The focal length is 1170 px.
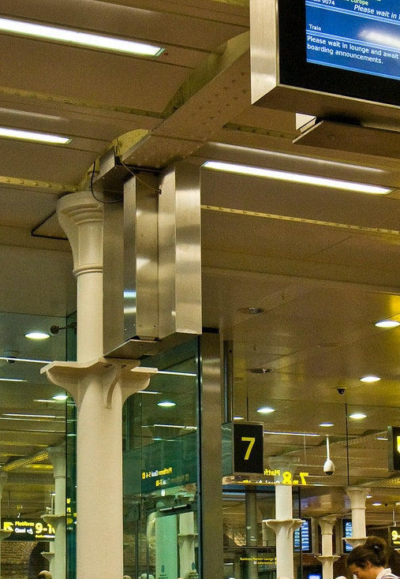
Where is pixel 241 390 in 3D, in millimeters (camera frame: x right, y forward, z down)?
(620, 17388, 1506)

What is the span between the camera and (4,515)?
1347cm

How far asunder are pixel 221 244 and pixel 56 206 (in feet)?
6.32

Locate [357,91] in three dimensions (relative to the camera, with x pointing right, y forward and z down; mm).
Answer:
(540, 4141, -681)

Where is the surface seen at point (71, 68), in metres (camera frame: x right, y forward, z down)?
(-0.75, 6.94, -1.29)

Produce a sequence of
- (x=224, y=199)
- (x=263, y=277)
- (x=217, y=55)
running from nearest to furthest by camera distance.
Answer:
(x=217, y=55) → (x=224, y=199) → (x=263, y=277)

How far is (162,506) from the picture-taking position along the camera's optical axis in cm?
1174

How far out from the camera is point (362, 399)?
18274 millimetres

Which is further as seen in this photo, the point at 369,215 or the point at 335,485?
the point at 335,485

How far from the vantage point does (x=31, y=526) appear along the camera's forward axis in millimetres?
12319

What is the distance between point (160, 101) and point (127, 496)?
5.53 m

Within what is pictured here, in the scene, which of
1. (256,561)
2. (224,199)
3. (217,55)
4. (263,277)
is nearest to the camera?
(217,55)

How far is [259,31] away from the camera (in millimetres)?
4153

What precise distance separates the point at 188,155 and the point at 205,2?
1316mm

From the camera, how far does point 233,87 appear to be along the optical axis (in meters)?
6.54

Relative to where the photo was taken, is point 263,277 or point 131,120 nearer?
point 131,120

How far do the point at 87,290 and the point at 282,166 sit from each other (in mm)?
1762

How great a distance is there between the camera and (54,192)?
892cm

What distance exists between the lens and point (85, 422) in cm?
880

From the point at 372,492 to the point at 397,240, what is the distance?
27.7m

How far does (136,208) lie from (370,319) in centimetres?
584

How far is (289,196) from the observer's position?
9.15m

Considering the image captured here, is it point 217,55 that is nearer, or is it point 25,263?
point 217,55
